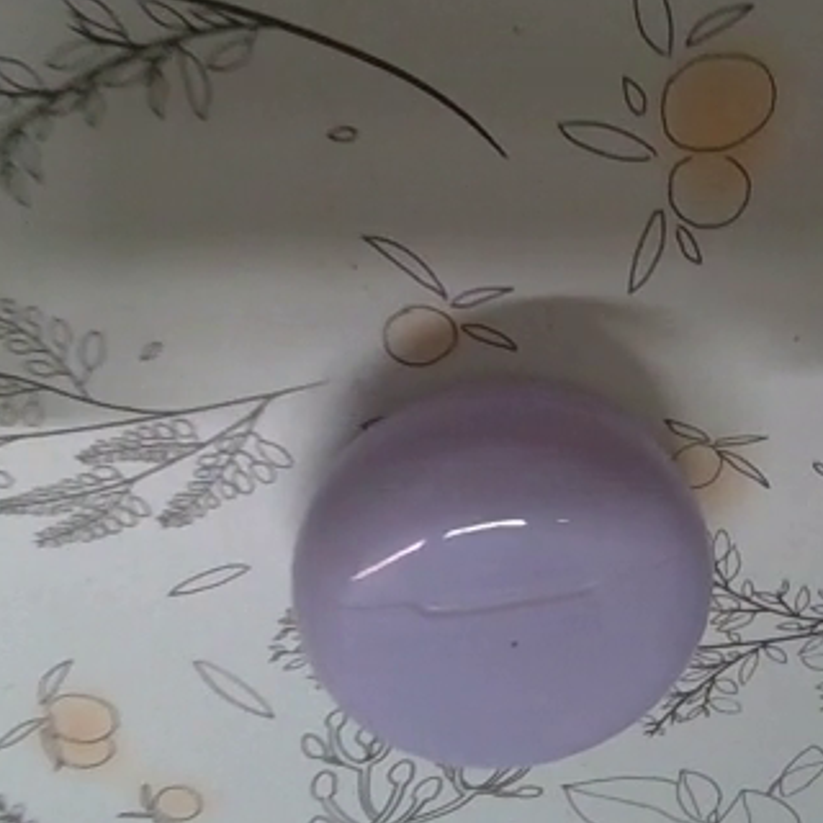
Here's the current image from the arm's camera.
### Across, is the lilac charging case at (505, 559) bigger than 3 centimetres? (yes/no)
yes

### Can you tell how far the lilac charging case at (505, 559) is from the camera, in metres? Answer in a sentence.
From the lens, the lilac charging case at (505, 559) is about 0.110 metres away.

